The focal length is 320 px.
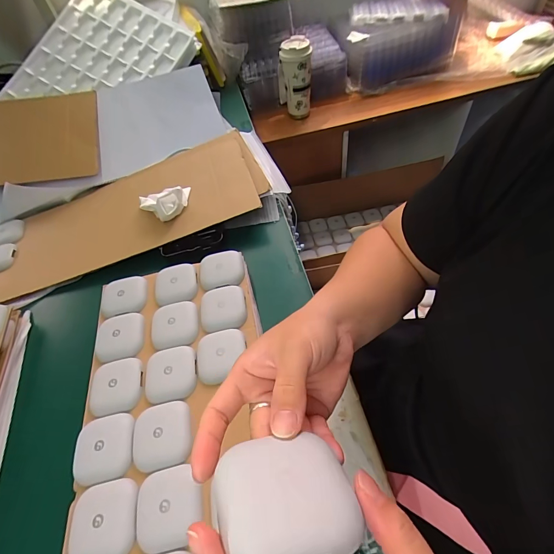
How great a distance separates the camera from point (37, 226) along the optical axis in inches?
25.58

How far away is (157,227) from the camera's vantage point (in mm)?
574

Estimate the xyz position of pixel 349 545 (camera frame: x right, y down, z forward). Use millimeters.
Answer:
(32, 117, 142)

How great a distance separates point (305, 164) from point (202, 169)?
466mm

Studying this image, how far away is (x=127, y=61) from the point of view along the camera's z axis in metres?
0.814

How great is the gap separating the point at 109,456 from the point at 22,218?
600mm

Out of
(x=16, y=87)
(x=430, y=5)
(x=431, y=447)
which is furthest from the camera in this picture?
(x=430, y=5)

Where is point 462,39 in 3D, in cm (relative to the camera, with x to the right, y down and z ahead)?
(58.3, -74.6, 101.7)

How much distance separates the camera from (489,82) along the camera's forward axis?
3.173 feet

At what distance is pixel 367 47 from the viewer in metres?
0.921

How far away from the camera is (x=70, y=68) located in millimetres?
792

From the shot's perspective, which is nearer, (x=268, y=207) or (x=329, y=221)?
(x=268, y=207)

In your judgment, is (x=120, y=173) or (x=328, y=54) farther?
(x=120, y=173)

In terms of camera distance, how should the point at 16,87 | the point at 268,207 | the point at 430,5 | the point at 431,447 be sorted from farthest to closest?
the point at 430,5, the point at 16,87, the point at 268,207, the point at 431,447

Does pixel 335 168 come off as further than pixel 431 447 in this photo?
Yes

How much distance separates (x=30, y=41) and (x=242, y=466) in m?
1.463

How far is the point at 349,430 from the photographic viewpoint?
14.40 inches

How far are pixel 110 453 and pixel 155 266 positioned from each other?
0.952 feet

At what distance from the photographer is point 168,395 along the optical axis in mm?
384

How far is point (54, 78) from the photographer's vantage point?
0.808 meters

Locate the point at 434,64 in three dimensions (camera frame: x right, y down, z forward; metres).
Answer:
(0.491, -0.664, 1.013)

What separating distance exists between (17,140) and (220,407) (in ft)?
2.754

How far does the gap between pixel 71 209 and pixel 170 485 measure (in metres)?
0.563
